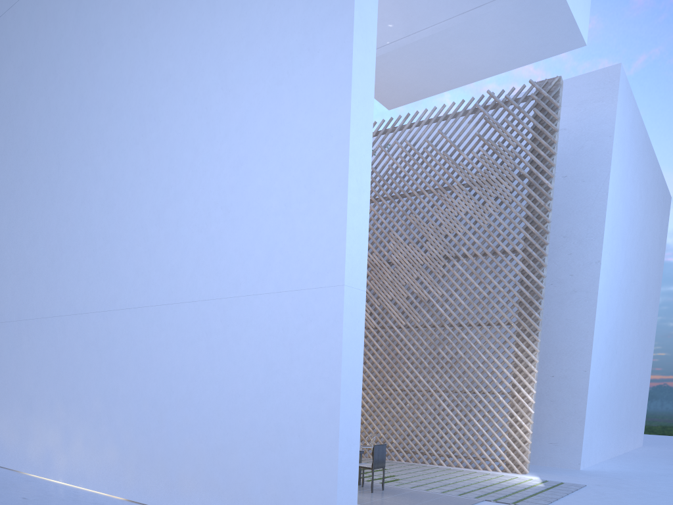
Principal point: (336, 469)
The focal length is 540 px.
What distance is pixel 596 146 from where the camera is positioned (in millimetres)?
6294

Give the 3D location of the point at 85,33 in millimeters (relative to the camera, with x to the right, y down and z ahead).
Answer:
(-1771, -3071, 3809)

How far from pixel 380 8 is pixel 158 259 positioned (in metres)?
2.65

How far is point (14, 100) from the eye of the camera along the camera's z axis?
4.50 meters

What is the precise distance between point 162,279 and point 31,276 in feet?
6.08

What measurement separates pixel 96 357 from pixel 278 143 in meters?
2.15

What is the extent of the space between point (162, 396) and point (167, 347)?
13.1 inches

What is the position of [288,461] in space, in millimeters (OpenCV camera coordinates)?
(-270, -49, 3025)

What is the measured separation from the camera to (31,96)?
4.33 m

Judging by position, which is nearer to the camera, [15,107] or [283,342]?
[283,342]

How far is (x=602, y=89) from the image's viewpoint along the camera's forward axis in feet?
20.3

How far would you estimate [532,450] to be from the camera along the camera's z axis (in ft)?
23.2

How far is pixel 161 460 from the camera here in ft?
12.3

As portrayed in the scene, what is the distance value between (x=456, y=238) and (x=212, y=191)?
5.09 m

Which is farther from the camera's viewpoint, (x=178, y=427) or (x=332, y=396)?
(x=178, y=427)

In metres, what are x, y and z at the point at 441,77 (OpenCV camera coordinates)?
(1.04, -3.87, 5.34)

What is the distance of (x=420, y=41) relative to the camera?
4.79m

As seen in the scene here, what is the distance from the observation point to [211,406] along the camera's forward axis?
3372mm

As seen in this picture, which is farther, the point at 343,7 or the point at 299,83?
the point at 299,83

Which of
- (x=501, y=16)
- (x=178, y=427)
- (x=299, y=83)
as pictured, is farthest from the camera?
(x=501, y=16)

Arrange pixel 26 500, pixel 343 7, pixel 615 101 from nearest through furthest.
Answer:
pixel 343 7, pixel 26 500, pixel 615 101

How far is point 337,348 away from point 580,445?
16.4 ft

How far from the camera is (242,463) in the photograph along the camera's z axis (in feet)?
10.7
